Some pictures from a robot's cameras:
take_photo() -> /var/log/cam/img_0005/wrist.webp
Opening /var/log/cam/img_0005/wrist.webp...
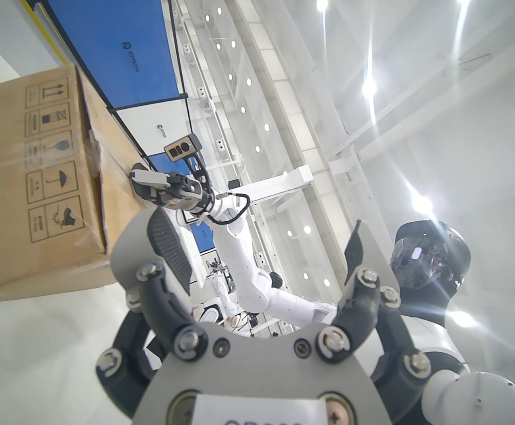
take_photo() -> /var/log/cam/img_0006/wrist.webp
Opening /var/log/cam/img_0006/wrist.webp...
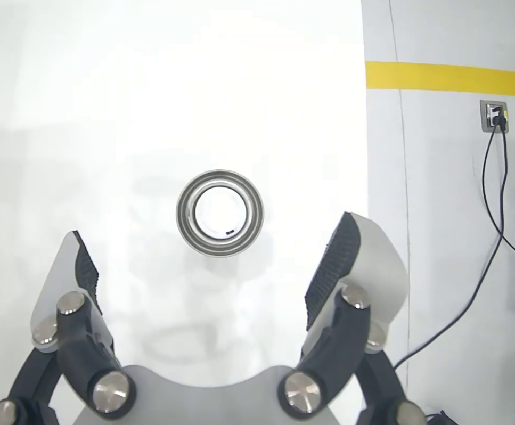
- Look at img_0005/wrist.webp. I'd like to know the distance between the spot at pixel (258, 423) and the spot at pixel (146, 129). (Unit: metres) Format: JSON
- {"answer_m": 3.97}
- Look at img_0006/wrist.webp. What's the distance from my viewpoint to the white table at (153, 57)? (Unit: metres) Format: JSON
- {"answer_m": 0.20}
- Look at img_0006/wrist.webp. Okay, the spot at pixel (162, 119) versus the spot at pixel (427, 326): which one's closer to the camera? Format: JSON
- {"answer": "spot at pixel (162, 119)"}
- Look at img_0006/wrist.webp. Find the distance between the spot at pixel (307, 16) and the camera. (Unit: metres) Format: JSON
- {"answer_m": 0.23}
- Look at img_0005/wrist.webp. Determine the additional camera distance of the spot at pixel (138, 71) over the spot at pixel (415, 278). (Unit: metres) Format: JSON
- {"answer_m": 1.75}
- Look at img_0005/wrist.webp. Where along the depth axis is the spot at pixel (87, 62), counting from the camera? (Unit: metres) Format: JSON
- {"answer_m": 1.93}
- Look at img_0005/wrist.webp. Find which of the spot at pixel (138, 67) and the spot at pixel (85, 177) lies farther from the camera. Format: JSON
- {"answer": "spot at pixel (138, 67)"}
